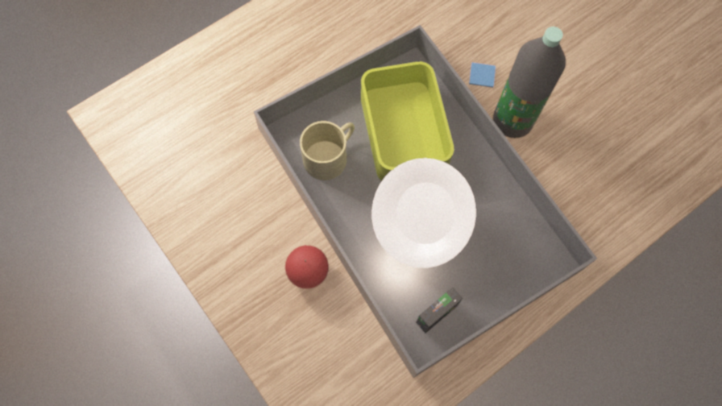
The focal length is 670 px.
Question: Work out how far the tile seen at <482, 75> is from the camera's viewpoint.
Answer: 146cm.

Question: Work out how far the bin seen at <404, 116> is from the camera's viewpoint.
Answer: 143cm.

Question: Work out how far the mug seen at <325, 148> is from the camera's viewpoint.
Answer: 140cm.

Question: Work out how far the box seen at <438, 310> is from the camera's viewpoint.
Answer: 121cm.

Question: Work out how far the surface at <108, 160> is from the camera's viewpoint.
Answer: 139cm.

